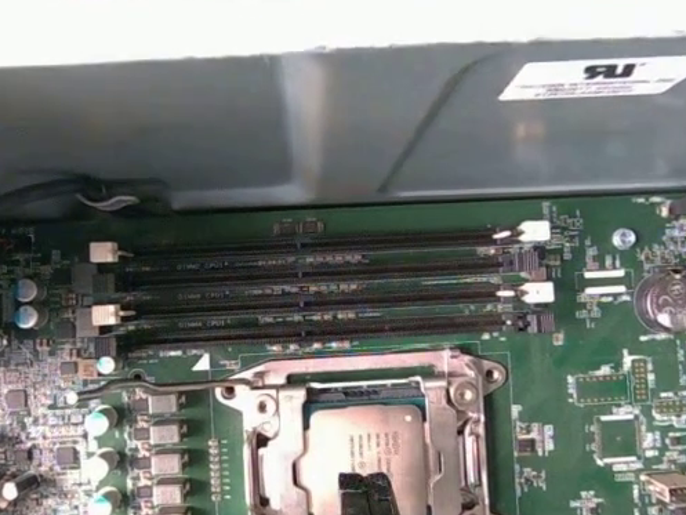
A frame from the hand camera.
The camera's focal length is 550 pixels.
### Is there a thin metal rod in this image?
yes

### Who is nearer to the camera, pixel x=467, y=58 or pixel x=325, y=305?
pixel x=467, y=58

### Quick one: depth of pixel x=14, y=170 in cm?
~14 cm

### Give me the depth of the cpu cover at x=471, y=424. I need it in cm.
~19 cm

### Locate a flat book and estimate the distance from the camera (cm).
This image doesn't seem to have a flat book in it.

